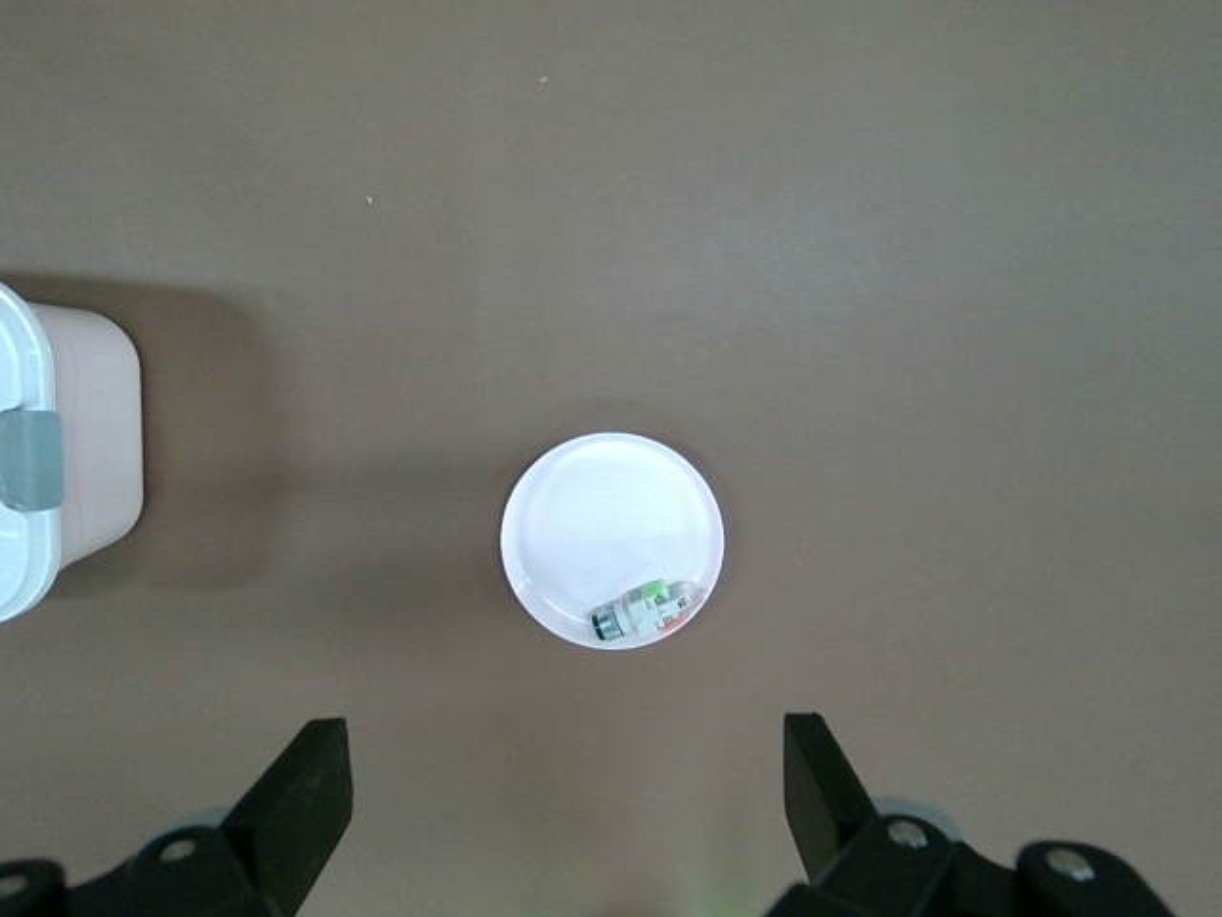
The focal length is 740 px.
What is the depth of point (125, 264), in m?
0.60
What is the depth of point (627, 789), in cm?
66.3
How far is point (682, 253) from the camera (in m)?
0.59
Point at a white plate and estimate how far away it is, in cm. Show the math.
Position in the image: (613, 514)
Opposite edges: (513, 491), (711, 591)
Size in pixels = √((711 − 513)² + (591 − 491)²) = 222 px
True size ≈ 18.5 cm
Depth = focal length × true size ÷ size in pixels = 740 × 18.5 ÷ 222 = 61.7 cm
